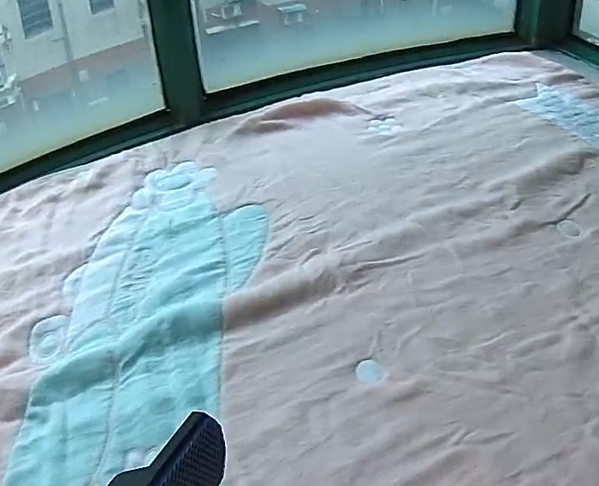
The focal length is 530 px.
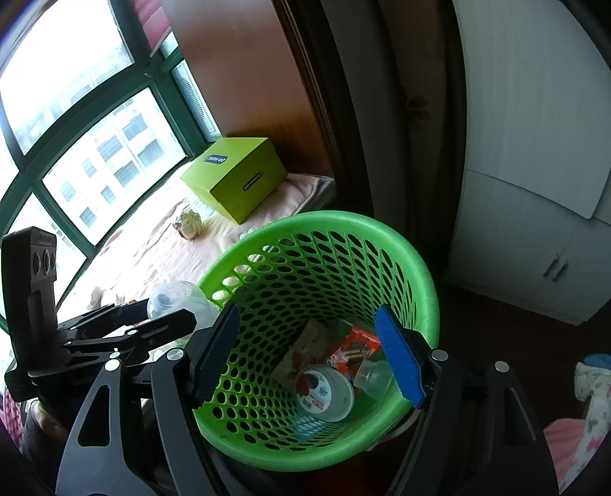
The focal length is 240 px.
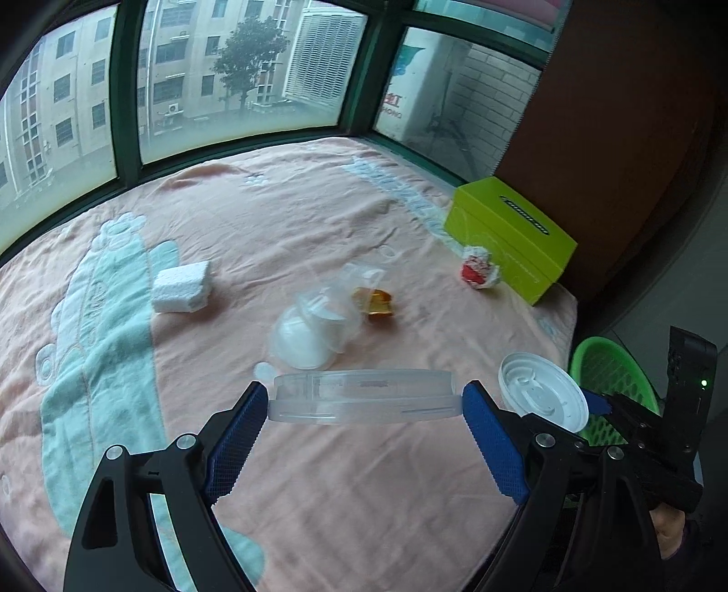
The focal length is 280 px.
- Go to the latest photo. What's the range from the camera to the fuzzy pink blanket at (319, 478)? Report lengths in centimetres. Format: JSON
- {"value_cm": 18.8}
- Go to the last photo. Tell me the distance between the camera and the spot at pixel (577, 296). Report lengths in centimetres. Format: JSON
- {"value_cm": 45.2}
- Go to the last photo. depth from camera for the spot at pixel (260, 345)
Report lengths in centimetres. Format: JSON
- {"value_cm": 24.9}
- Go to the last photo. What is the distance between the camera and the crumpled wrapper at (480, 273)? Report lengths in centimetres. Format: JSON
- {"value_cm": 35.5}
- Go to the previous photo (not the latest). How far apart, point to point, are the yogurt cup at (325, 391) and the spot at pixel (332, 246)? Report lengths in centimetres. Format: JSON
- {"value_cm": 21.9}
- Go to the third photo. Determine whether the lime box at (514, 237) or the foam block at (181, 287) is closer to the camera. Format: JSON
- {"value": "foam block"}
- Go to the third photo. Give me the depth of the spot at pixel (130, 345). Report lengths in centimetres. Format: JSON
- {"value_cm": 20.2}
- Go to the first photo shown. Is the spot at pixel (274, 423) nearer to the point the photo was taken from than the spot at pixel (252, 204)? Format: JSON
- {"value": true}
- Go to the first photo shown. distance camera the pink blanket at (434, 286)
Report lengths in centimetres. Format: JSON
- {"value_cm": 40.1}
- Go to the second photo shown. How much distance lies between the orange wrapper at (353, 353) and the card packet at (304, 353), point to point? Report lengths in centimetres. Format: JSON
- {"value_cm": 8.7}
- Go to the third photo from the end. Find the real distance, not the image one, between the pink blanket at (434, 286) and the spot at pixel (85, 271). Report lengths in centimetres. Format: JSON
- {"value_cm": 32.6}
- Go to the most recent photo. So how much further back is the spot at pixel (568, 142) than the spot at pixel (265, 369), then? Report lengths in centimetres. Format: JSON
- {"value_cm": 9.0}
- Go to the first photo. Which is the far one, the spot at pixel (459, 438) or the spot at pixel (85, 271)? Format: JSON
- {"value": "spot at pixel (85, 271)"}
